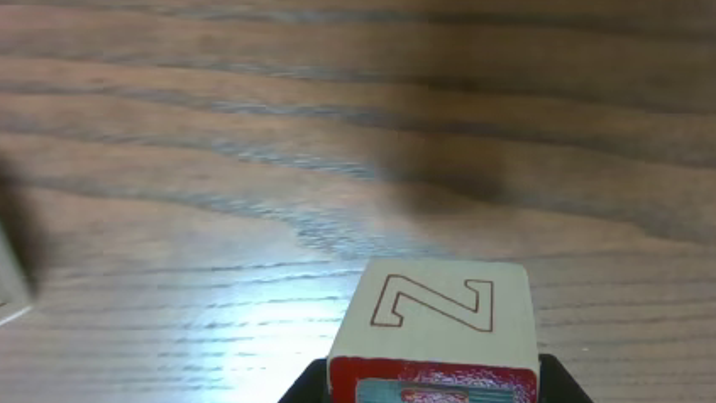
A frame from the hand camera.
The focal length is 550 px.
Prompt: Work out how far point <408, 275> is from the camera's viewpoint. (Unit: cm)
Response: 9.7 cm

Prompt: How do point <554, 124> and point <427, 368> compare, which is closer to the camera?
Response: point <427, 368>

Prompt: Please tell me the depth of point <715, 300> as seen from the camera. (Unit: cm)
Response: 14.0 cm

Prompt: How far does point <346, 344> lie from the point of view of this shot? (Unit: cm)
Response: 8.0 cm

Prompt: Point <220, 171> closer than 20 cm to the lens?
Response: yep

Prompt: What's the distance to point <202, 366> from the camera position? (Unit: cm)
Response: 16.1 cm

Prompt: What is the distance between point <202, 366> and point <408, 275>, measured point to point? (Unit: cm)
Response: 8.9 cm

